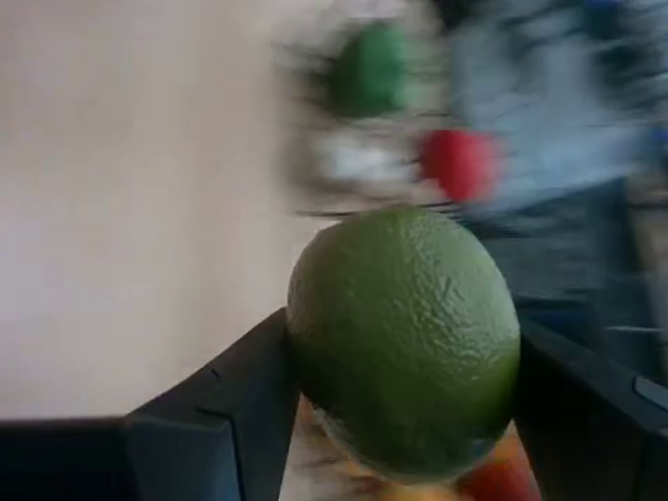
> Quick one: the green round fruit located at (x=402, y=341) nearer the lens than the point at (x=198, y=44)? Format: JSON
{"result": true}
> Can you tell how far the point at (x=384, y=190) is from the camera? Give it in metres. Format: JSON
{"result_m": 0.445}
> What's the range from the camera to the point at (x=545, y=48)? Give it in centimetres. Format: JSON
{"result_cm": 265.7}
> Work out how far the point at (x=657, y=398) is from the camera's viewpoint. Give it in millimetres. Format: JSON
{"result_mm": 64}
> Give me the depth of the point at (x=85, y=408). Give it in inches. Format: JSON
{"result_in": 8.8}
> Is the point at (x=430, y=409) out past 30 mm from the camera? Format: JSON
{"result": true}
